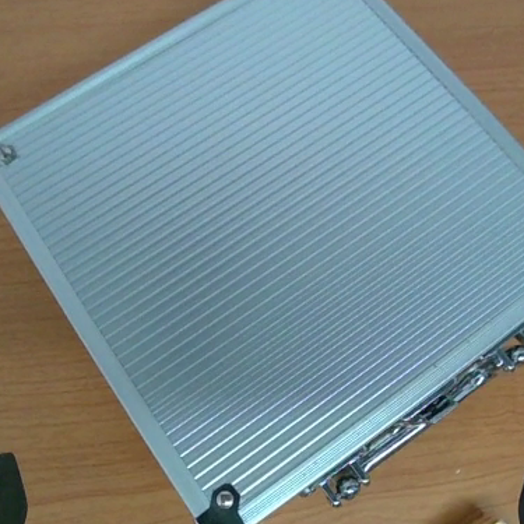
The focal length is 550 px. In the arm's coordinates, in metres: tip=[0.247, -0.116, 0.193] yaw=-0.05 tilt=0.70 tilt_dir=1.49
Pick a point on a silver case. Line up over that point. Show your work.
Silver case: pixel (291, 236)
Spot straight below the gripper: (265, 462)
Offset right in the picture ≈ 0.010 m
Offset up in the picture ≈ 0.088 m
Picture right, in the arm's axes = (cos(yaw), sin(yaw)) = (cos(-0.05), sin(-0.05)) = (0.999, -0.050)
Picture up, in the arm's axes = (-sin(yaw), cos(yaw)) = (0.050, 0.999)
Move = offset right · picture right + offset up · picture up = 0.010 · (0.999, -0.050) + 0.088 · (0.050, 0.999) = (0.014, 0.087) m
Goal = tip + move = (0.247, -0.116) + (0.014, 0.087) = (0.261, -0.029) m
Length of the move = √(0.014² + 0.087²) = 0.088 m
Lined up already (within 0.02 m)? 0.088 ≥ 0.02, so no
